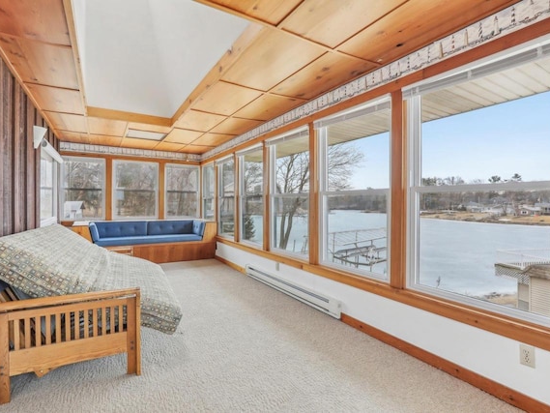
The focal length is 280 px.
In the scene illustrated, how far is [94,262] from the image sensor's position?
98.8 inches

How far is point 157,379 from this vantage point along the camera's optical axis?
1.85 meters

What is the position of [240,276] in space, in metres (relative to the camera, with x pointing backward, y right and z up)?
(-4.46, -0.55, -1.10)

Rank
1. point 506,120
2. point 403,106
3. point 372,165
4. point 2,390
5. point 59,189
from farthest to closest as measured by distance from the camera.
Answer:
point 59,189 > point 372,165 > point 403,106 > point 506,120 > point 2,390

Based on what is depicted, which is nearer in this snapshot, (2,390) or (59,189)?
(2,390)

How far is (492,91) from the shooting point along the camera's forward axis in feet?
6.43

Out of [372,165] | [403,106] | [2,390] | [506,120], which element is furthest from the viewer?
[372,165]

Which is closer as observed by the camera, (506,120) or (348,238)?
(506,120)

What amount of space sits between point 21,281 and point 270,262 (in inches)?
110

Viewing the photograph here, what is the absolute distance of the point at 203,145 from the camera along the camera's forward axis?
5.72m

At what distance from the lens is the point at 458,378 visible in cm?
194

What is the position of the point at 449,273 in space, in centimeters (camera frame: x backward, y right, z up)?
(-217, 131, -50)

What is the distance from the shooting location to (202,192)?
6756mm

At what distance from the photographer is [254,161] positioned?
15.7 ft

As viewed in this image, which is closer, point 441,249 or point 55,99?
point 441,249

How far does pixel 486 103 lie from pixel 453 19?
23.4 inches

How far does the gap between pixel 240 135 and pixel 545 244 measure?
412 cm

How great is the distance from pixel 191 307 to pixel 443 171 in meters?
2.76

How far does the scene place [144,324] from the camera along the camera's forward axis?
1.97m

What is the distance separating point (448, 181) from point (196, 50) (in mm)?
2630

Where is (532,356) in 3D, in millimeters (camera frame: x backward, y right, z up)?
(-1646, 1453, -848)

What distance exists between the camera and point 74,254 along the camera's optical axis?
238cm

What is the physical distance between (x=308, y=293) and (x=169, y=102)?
309 centimetres
